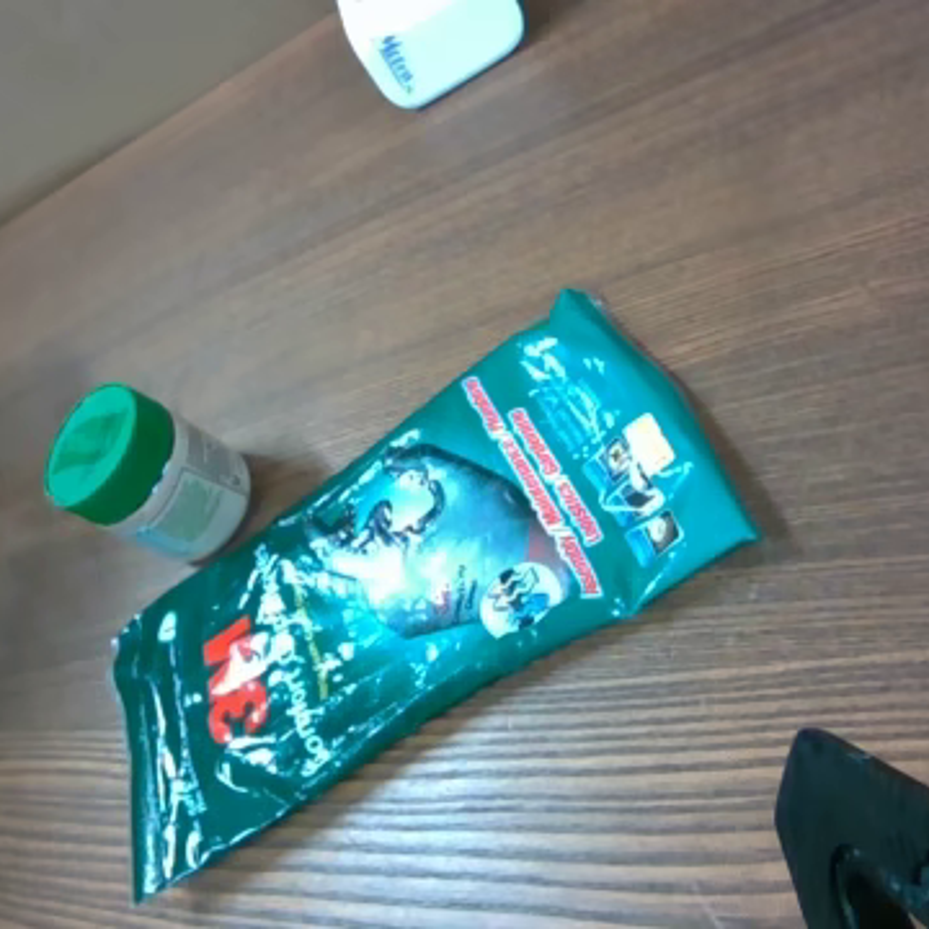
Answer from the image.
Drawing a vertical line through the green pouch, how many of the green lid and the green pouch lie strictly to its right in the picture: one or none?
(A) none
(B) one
(A) none
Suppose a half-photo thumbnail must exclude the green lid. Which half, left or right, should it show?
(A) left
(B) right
(B) right
